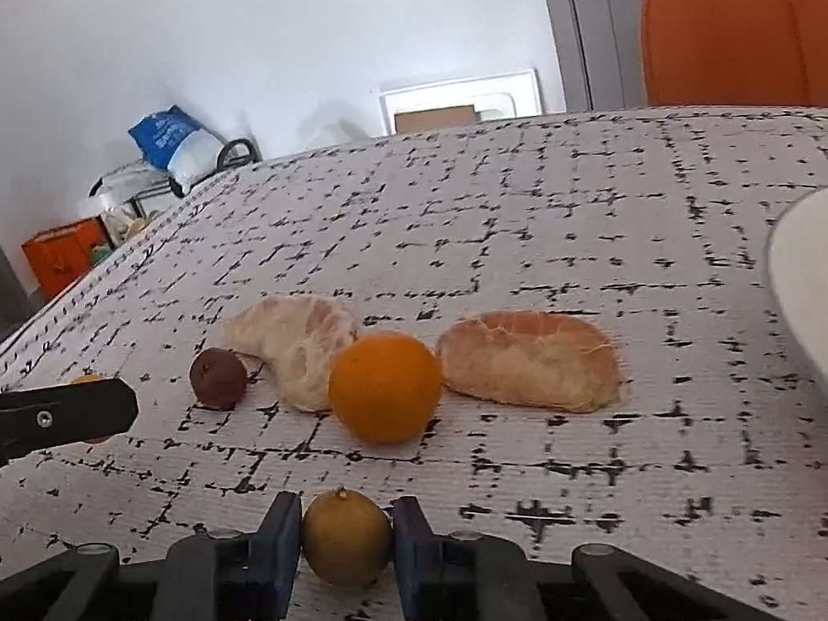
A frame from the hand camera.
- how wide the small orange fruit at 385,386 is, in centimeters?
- 4 cm
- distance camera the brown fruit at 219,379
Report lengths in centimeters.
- 24 cm
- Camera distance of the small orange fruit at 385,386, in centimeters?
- 19 cm
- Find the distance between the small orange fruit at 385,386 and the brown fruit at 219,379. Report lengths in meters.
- 0.08 m
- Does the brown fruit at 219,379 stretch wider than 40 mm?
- no
